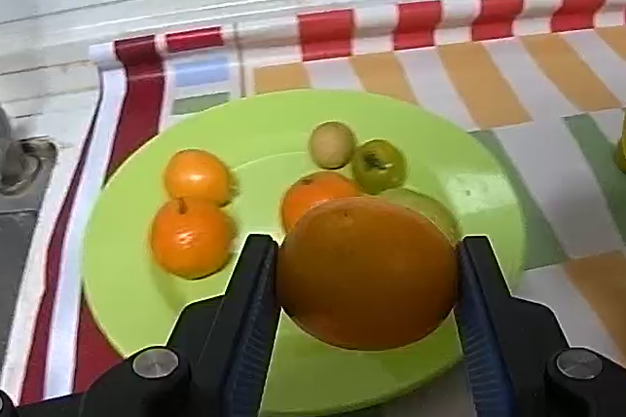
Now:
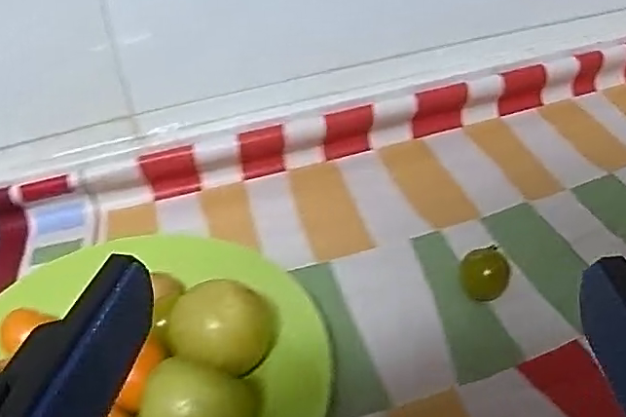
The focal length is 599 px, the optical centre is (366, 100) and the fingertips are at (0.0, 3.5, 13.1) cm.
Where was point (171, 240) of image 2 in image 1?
[339, 94]
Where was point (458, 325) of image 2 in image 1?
[616, 195]
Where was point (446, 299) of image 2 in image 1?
[603, 172]
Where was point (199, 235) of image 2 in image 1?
[358, 92]
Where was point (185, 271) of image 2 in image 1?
[357, 124]
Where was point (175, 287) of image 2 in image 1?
[354, 136]
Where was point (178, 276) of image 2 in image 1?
[349, 128]
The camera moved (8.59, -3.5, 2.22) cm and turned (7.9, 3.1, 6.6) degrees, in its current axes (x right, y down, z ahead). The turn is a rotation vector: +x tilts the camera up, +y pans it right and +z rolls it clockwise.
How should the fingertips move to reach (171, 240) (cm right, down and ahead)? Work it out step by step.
Same point in image 1: (339, 94)
Lens distortion: too large to triangulate
Depth ~ 35.1 cm
Right of the camera ~ -12.0 cm
Down from the camera ~ 8.6 cm
Offset = (right, down, depth) - fingertips = (-12.0, 8.6, 35.1) - (0.0, 3.5, 13.1) = (-12.0, 5.1, 22.0) cm
Between the fingers? no
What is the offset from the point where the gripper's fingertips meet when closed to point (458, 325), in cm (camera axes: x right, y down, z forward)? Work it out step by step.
Same point in image 1: (616, 195)
Lens distortion: too large to triangulate
Depth ~ 29.6 cm
Right of the camera ~ 4.8 cm
Down from the camera ~ 11.8 cm
Offset = (right, down, depth) - fingertips = (4.8, 11.8, 29.6) - (0.0, 3.5, 13.1) = (4.8, 8.3, 16.5) cm
Between the fingers? no
